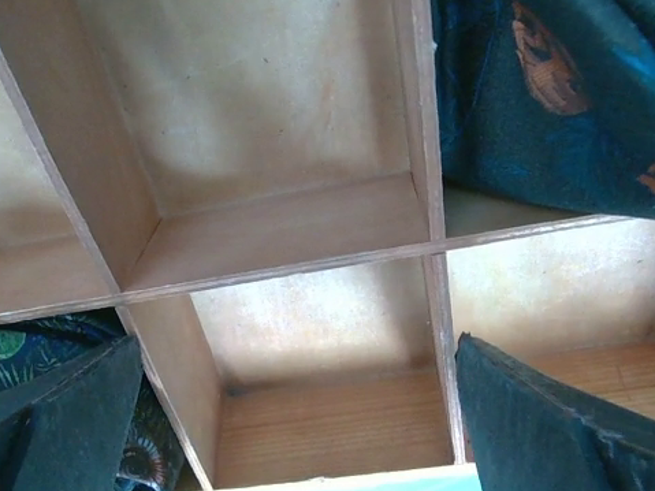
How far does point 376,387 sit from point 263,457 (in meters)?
0.05

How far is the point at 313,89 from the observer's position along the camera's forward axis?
0.15 meters

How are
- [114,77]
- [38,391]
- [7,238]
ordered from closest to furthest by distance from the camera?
1. [38,391]
2. [114,77]
3. [7,238]

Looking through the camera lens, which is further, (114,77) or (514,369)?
(114,77)

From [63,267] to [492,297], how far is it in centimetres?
14.4

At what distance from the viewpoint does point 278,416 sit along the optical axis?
0.669 ft

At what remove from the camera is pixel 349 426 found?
0.639 ft

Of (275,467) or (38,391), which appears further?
(275,467)

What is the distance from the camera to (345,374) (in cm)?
21.2

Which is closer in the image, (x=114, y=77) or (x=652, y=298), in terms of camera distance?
(x=114, y=77)

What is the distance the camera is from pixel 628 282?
190mm

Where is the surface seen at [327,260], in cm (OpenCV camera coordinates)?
(0.0, 0.4, 13.5)

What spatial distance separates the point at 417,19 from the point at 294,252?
0.06 metres

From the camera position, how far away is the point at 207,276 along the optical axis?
13.7 cm

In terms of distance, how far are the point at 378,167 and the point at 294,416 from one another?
10.0cm

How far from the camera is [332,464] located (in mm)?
181

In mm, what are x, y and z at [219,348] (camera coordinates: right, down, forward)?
(-42, 40, 205)

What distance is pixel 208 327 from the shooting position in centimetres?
20.1

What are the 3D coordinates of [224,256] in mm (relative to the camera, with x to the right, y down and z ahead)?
(-28, 3, 145)

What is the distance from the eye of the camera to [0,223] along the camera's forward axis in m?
0.17

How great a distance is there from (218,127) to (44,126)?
5.4 centimetres

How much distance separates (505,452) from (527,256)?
0.09 m

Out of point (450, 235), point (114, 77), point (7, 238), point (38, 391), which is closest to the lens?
point (38, 391)
